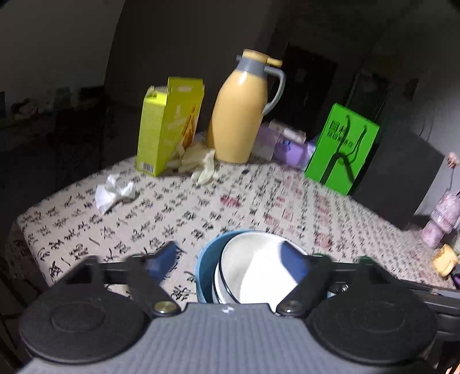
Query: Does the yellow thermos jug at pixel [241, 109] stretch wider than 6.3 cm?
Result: Yes
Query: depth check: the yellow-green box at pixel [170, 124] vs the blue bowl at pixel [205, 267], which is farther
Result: The yellow-green box
